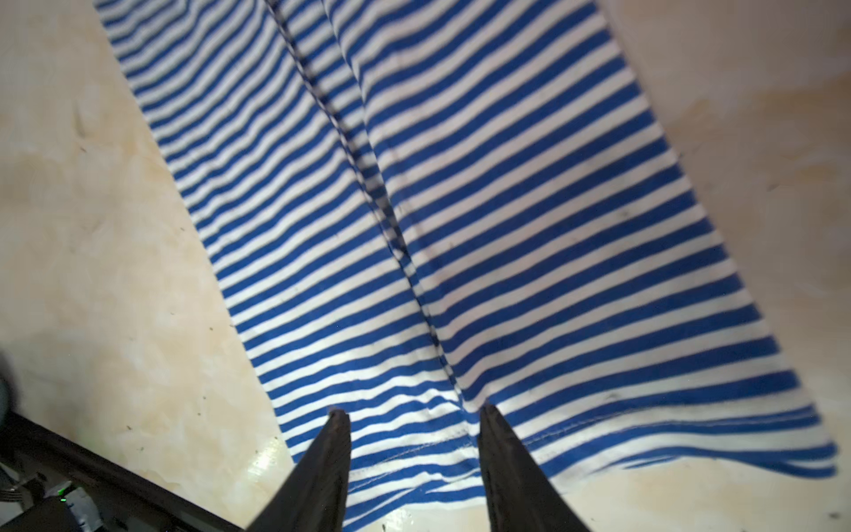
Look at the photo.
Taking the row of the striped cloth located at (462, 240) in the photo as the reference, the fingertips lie below it.
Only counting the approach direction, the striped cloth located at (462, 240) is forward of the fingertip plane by 5 cm.
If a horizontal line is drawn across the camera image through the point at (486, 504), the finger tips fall above it.
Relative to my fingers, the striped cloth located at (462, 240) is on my right.
